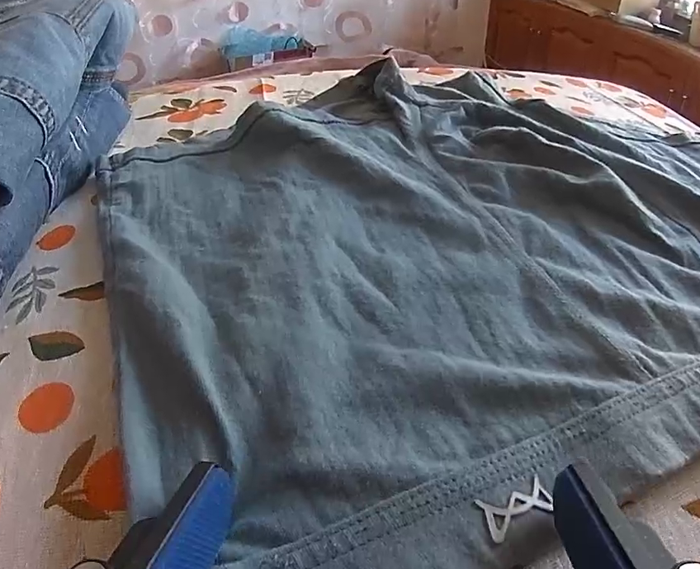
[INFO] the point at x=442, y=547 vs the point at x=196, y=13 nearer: the point at x=442, y=547
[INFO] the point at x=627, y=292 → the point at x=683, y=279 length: 0.040 m
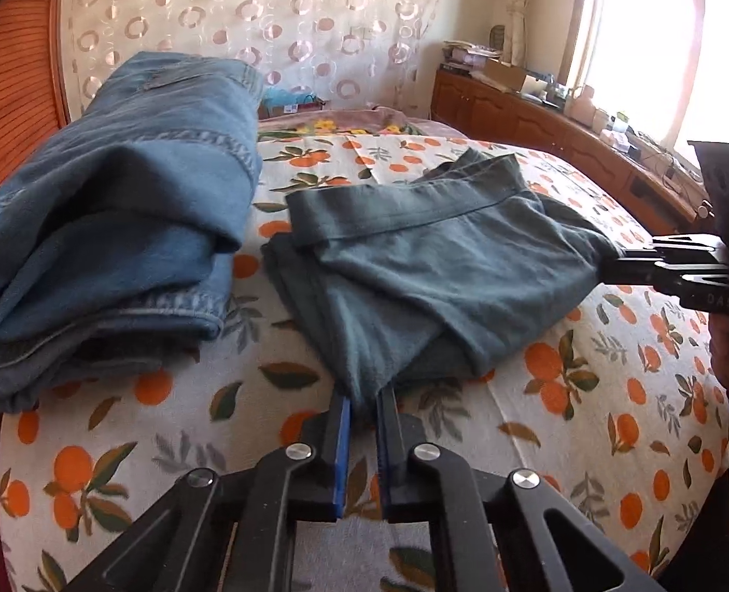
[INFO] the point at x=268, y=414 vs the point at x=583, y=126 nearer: the point at x=268, y=414
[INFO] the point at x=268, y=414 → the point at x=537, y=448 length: 0.122 m
